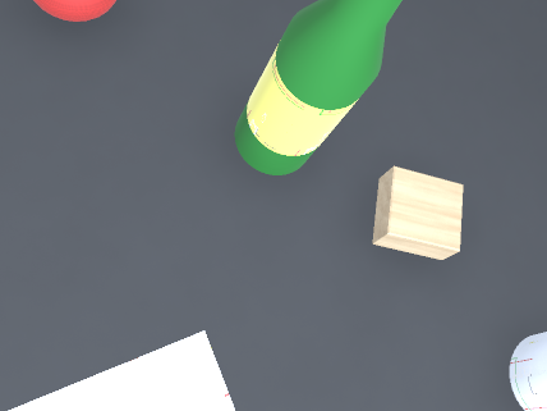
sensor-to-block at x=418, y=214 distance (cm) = 51
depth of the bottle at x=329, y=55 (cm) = 38
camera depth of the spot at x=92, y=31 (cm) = 52
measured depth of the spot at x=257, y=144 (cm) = 49
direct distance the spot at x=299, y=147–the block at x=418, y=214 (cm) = 11
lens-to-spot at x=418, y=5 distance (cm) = 61
